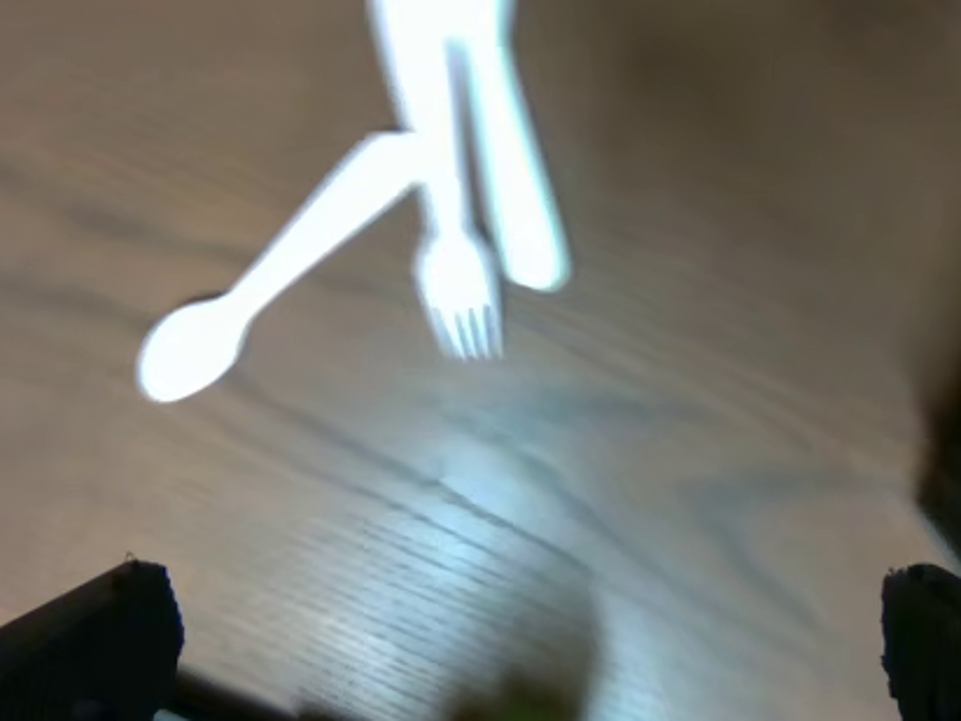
How far do I need to slide sideways to line up with the pale utensil at pixel (194, 344)? (in inches) No need to be exact.
Answer: 6 inches left
How far must the jaws travel forward to reach the level of the pale utensil at pixel (194, 344)? (in inches) No need to be exact.
Answer: 9 inches
